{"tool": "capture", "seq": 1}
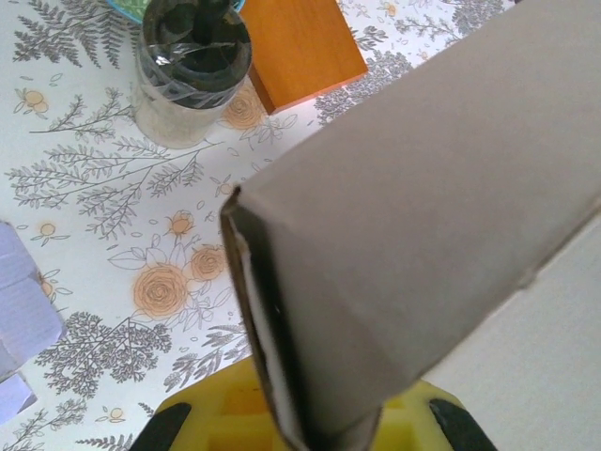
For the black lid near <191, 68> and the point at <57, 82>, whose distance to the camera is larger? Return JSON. {"value": "point at <57, 82>"}
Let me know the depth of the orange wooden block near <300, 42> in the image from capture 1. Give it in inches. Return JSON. {"value_in": 13.5}
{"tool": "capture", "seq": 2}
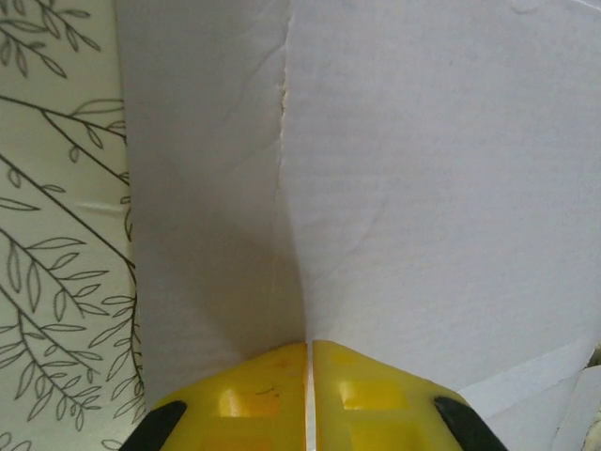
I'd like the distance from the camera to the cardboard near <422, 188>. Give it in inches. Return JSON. {"value_in": 4.2}
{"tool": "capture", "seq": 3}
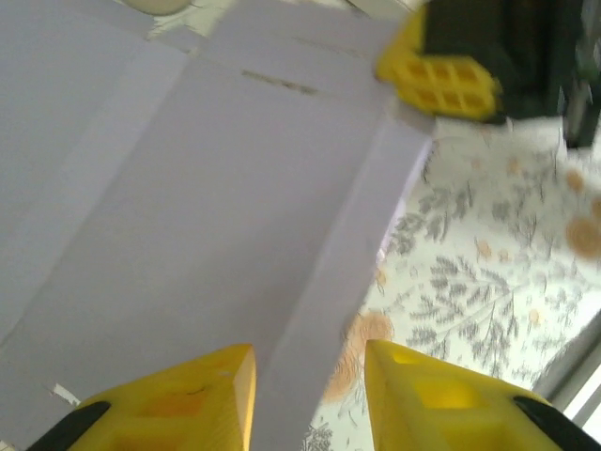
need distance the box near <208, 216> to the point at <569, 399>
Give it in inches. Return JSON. {"value_in": 12.2}
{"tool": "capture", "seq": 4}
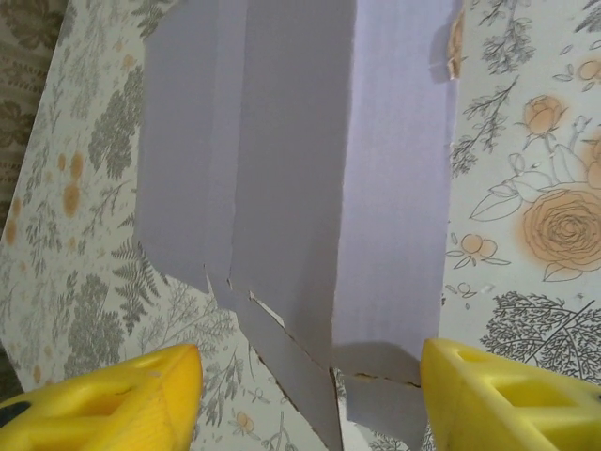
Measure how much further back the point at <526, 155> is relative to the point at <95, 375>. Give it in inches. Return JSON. {"value_in": 4.4}
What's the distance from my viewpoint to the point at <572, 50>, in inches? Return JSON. {"value_in": 6.9}
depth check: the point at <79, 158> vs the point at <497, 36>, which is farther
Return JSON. {"value": "point at <79, 158>"}
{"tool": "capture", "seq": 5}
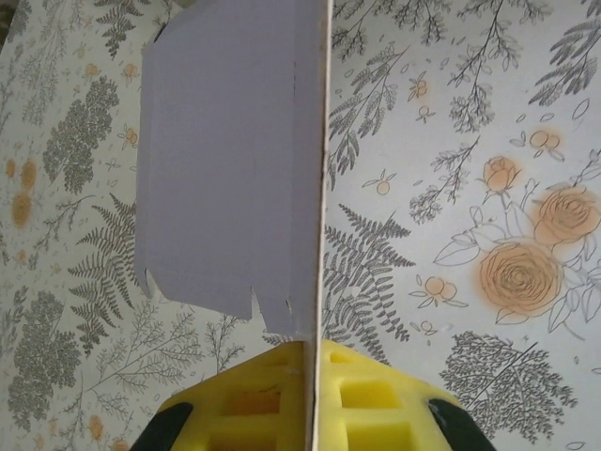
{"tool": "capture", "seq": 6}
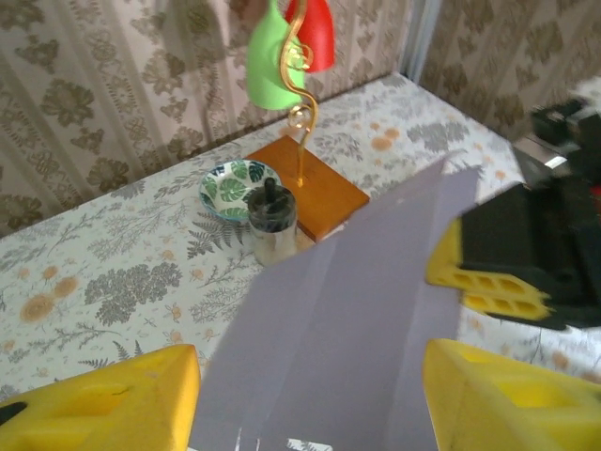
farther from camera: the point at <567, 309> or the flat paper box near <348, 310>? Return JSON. {"value": "flat paper box near <348, 310>"}
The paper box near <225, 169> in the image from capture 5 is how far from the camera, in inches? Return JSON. {"value_in": 10.6}
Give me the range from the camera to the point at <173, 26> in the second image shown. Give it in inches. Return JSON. {"value_in": 2.5}
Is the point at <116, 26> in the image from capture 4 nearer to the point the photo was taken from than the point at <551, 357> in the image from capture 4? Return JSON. {"value": false}
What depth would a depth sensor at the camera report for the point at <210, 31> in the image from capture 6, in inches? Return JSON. {"value_in": 22.1}
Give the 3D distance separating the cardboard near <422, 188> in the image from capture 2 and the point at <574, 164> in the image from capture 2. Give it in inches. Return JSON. {"value_in": 3.3}
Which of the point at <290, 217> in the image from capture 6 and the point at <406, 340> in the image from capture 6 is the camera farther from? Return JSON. {"value": "point at <290, 217> in the image from capture 6"}
